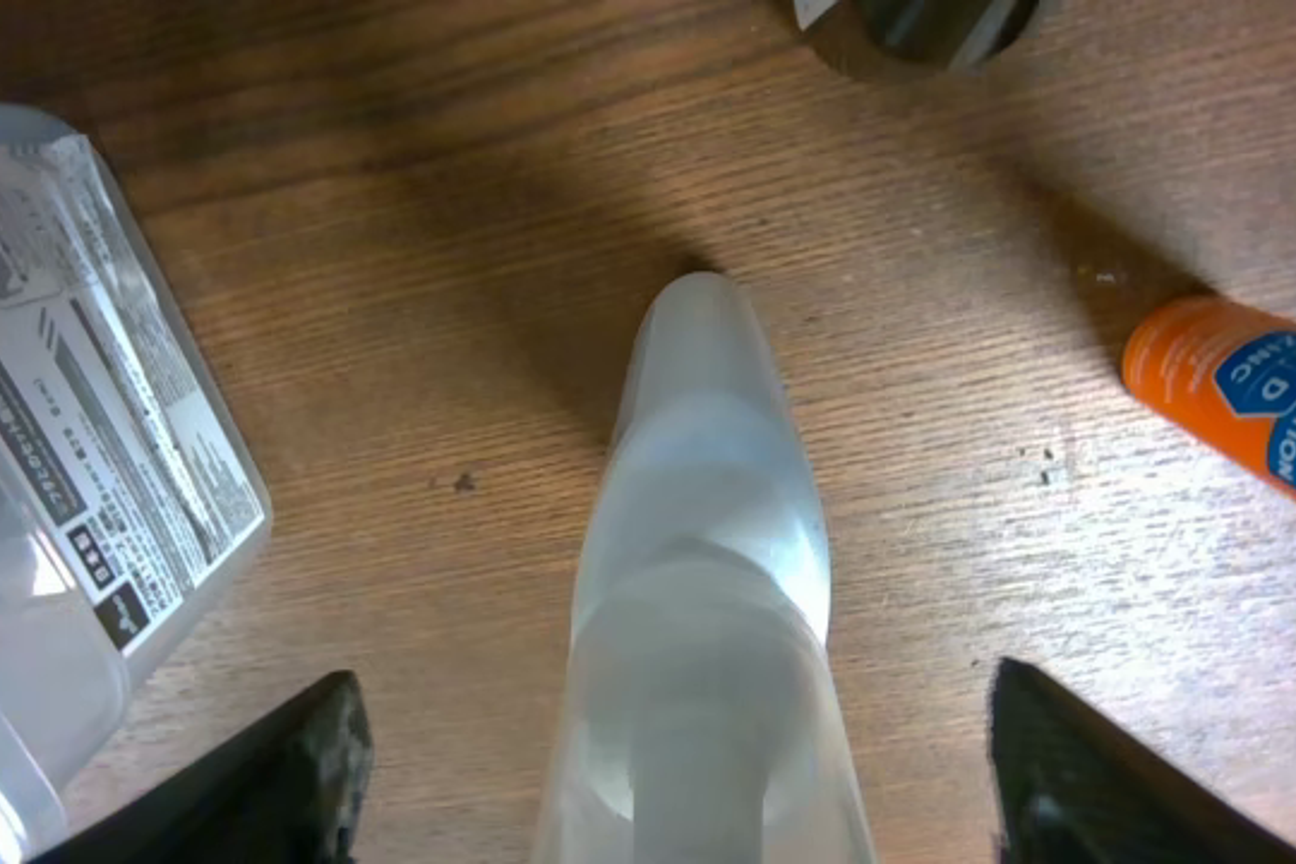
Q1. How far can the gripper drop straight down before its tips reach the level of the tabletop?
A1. ~3.9 inches.

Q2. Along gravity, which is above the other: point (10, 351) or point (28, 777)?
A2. Point (28, 777).

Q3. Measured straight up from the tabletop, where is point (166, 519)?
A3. ~1.5 inches.

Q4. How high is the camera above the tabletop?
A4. ~6.8 inches.

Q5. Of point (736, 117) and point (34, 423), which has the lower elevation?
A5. Point (736, 117).

